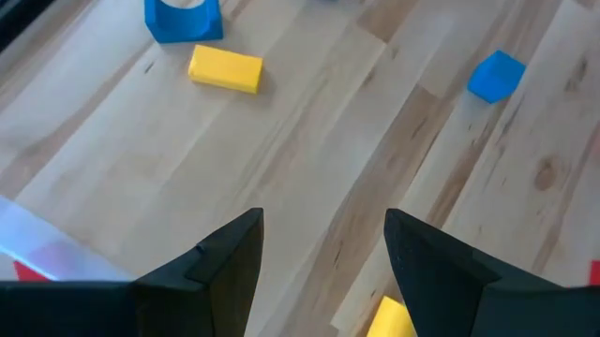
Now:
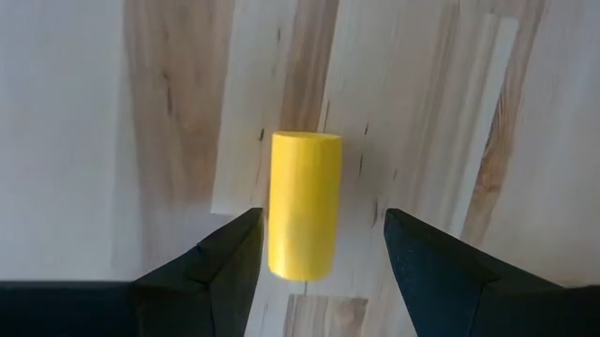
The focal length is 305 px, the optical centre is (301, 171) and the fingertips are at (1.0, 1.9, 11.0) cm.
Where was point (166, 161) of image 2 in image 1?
[322, 284]
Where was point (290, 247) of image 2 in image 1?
out of view
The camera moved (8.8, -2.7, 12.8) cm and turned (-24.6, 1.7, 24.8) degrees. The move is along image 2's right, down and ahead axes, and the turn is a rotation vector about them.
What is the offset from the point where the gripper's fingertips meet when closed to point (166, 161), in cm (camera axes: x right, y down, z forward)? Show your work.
Match in image 1: (322, 284)
Lens distortion: small
Corrected for the turn = (322, 284) rotated by (24.6, -1.7, -24.8) degrees = (328, 136)
Parallax in x = 328 - 166 = 162 px
Pixels from centre = 328 - 301 = 27 px
Depth = (focal length * move right - pixels from centre * move ahead) / parallax = (305 * 8.8 - 27 * 12.8) / 162 = (2684 - 345.6) / 162 = 2338.4 / 162 = 14.4 cm
Right of the camera = (x - centre x) * depth / focal length = (166 - 301) * 14.4 / 305 = -6.4 cm
Down from the camera = (y - centre y) * depth / focal length = (161 - 171) * 14.4 / 305 = -0.5 cm
Offset = (right, down, depth) - fingertips = (-6.4, -0.5, 14.4) - (1.0, 1.9, 11.0) = (-7.4, -2.4, 3.4) cm
Between the fingers? no
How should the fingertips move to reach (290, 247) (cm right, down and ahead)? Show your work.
Match in image 1: out of view, so can't triangulate
Depth ≈ 12.6 cm
Right of the camera = (x - centre x) * depth / focal length = (290 - 301) * 12.6 / 305 = -0.5 cm
Down from the camera = (y - centre y) * depth / focal length = (247 - 171) * 12.6 / 305 = 3.1 cm
Offset = (right, down, depth) - fingertips = (-0.5, 3.1, 12.6) - (1.0, 1.9, 11.0) = (-1.5, 1.2, 1.6) cm
Between the fingers? maybe
